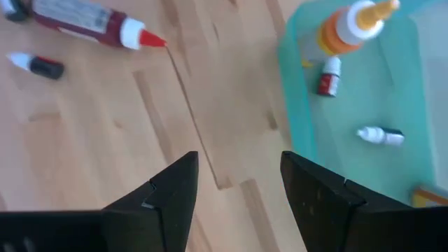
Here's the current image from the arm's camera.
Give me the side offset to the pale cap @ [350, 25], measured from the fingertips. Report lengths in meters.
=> 0.08 to the right
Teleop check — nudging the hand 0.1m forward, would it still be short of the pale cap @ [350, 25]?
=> No.
